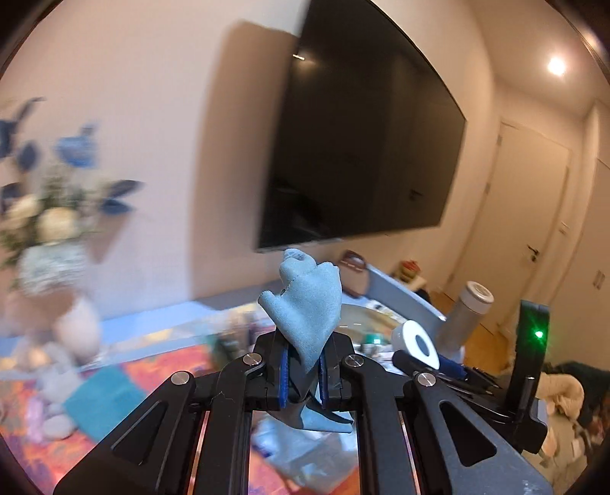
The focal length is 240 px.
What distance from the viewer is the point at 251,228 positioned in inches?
18.94

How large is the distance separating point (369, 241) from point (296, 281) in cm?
76.8

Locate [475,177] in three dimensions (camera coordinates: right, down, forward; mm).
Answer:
(1324, -596, 1373)

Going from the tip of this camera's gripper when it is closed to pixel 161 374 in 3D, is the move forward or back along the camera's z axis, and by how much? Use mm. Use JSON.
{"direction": "forward", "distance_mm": 153}

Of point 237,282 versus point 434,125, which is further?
point 434,125

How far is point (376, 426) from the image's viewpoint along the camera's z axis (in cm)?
4.7

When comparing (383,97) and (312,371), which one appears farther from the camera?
(383,97)

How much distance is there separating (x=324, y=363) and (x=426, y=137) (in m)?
0.738

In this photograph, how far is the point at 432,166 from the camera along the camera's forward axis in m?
0.687

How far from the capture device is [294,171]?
14.24 inches

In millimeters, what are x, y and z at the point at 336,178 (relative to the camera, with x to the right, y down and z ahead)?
(63, -146, 427)

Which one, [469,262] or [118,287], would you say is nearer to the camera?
[118,287]

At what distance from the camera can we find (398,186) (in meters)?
0.589

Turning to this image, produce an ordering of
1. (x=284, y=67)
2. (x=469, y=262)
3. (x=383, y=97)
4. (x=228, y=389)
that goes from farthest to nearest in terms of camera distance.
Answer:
(x=469, y=262)
(x=383, y=97)
(x=284, y=67)
(x=228, y=389)

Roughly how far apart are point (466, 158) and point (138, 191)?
1580mm

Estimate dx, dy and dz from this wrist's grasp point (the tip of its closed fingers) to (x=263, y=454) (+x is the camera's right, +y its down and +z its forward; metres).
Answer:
(-0.050, 0.219, 0.084)

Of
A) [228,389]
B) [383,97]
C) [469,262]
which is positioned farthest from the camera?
[469,262]

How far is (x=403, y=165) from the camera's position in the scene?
56.1 centimetres

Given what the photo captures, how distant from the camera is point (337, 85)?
327 millimetres

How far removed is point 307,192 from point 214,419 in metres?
0.385

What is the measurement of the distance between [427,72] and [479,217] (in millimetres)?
1953

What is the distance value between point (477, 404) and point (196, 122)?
1.526 feet

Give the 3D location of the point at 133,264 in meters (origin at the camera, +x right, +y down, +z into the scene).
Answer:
(-0.303, 0.017, 0.342)

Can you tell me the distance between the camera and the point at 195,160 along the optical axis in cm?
33.5

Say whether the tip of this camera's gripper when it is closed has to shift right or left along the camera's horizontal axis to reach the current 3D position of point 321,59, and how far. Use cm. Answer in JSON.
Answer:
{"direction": "right", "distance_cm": 3.0}

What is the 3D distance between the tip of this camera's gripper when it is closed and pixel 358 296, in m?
0.516

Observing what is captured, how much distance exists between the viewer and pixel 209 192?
0.381 metres
